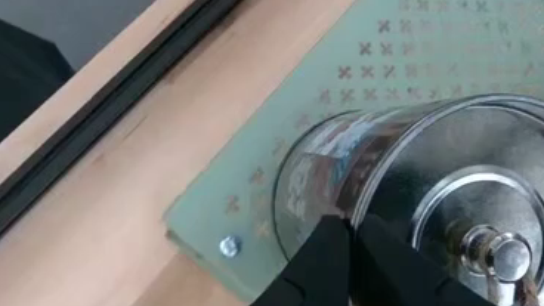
Input: I want to know how far the silvery cup holder at (482, 204) is from the camera.
[A] 5.8 centimeters [B] 11.8 centimeters
Output: B
Input: Estimate the real-world distance between the point at (524, 244) and the silvery cup holder at (482, 204).
Output: 1.5 centimeters
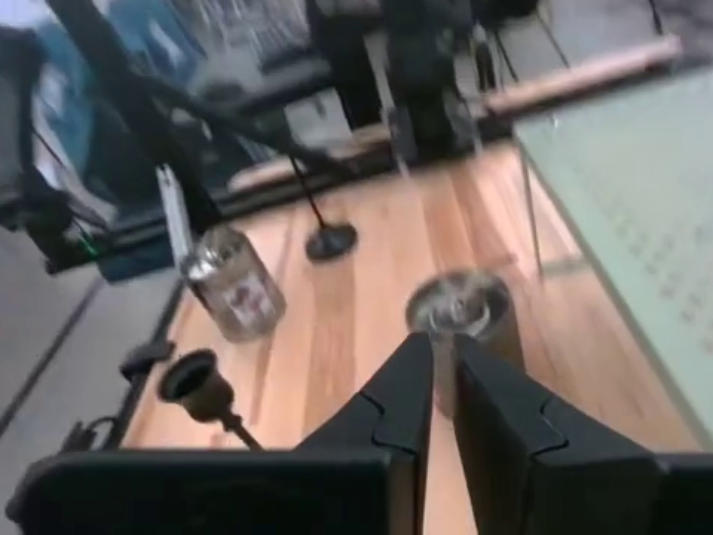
Input: I want to know how far the silvery cup at (464, 306) is from the camera.
[A] 32.5 centimeters [B] 6.8 centimeters [C] 14.8 centimeters [D] 3.1 centimeters
Output: A
Input: Estimate the real-world distance between the point at (667, 27) and the silvery cup at (464, 306).
[A] 172.6 centimeters [B] 348.5 centimeters [C] 703.4 centimeters
Output: B
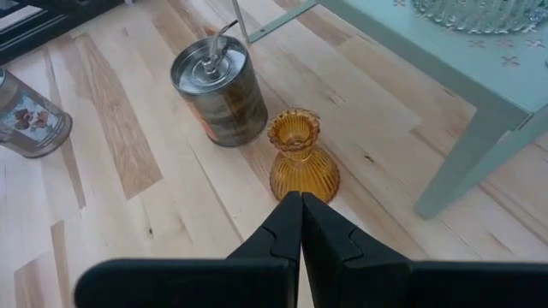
Input: I want to know how far the amber holder at (301, 158) is from the camera.
[A] 21.8 centimeters [B] 11.7 centimeters
Output: A
Input: Estimate the real-world distance between the point at (477, 191) and the amber holder at (301, 158).
[A] 16.1 centimeters [B] 37.7 centimeters [C] 57.8 centimeters [D] 24.7 centimeters
Output: A
